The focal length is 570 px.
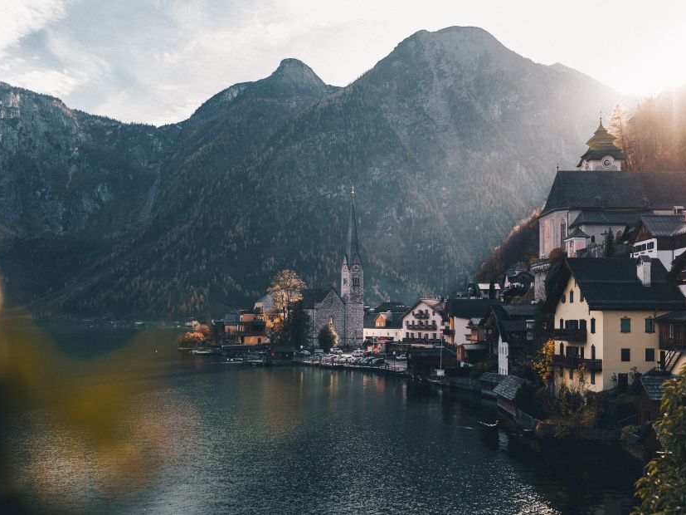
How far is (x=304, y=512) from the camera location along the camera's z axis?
40041 millimetres

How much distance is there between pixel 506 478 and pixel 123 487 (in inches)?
1207

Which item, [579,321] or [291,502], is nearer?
[291,502]

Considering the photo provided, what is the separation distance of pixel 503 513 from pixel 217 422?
143 feet

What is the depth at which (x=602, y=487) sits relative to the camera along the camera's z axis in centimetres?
4199

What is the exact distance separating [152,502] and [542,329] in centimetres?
5029

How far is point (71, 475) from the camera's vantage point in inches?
1931

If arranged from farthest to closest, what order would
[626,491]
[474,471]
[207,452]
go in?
[207,452] > [474,471] > [626,491]

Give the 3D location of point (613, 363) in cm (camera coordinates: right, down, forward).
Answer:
(2700, 1056, 5718)

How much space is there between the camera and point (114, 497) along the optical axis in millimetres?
43378

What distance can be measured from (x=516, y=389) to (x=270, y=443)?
30976 mm

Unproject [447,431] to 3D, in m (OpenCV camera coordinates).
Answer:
(11.73, 19.49, 64.33)

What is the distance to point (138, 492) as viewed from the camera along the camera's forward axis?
44.4m

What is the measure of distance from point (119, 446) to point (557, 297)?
170 feet

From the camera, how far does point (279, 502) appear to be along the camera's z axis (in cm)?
4214

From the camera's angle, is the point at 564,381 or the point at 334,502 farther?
the point at 564,381

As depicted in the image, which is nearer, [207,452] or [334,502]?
[334,502]

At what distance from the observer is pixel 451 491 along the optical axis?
43624 millimetres

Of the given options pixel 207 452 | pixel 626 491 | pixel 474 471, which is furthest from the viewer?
pixel 207 452

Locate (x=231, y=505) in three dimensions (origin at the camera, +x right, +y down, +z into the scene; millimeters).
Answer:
(-7985, 17808, 41312)

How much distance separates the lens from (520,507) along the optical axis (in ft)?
129

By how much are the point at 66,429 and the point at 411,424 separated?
4102 centimetres

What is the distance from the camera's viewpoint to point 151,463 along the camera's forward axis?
5275 cm
